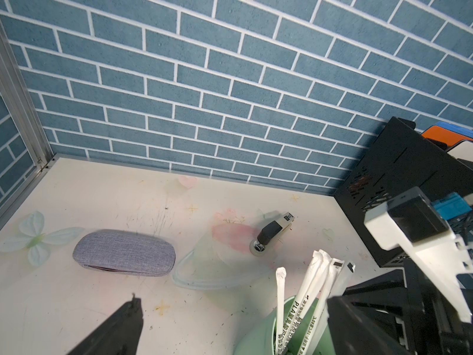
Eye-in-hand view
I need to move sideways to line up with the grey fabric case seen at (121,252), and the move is 0.19 m left.
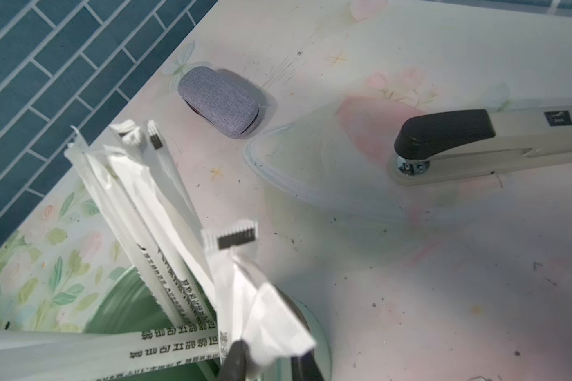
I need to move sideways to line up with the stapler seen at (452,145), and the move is 0.15 m right.
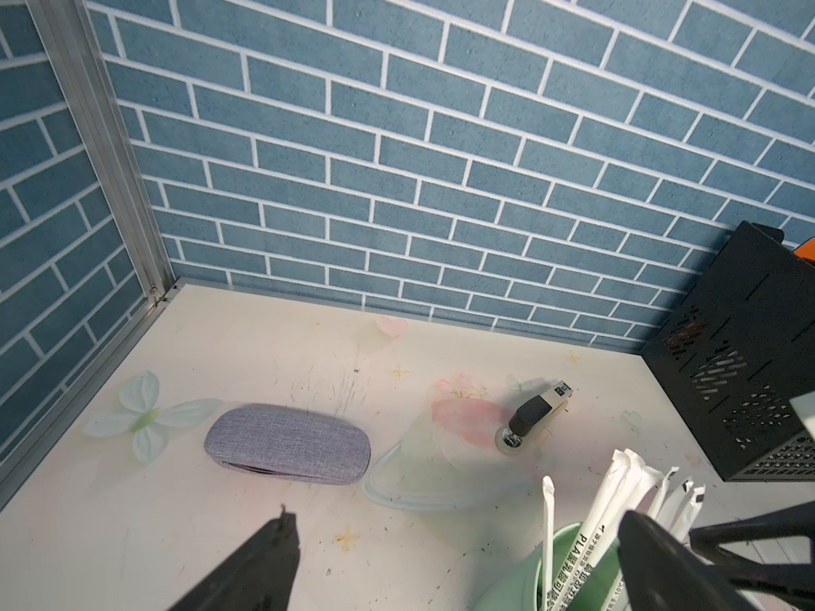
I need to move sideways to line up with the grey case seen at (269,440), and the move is 0.19 m left.
